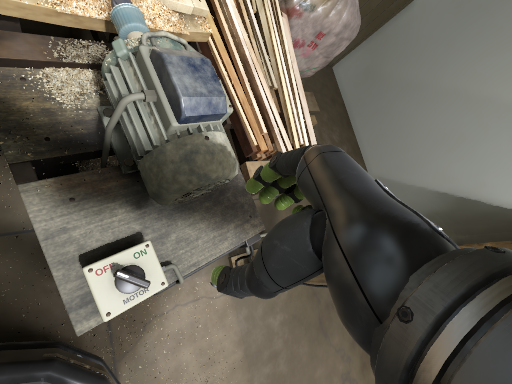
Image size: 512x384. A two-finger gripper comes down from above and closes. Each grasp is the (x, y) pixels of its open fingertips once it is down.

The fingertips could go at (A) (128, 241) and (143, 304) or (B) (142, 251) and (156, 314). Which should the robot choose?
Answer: A

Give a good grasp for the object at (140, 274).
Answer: [[83, 298], [160, 260]]

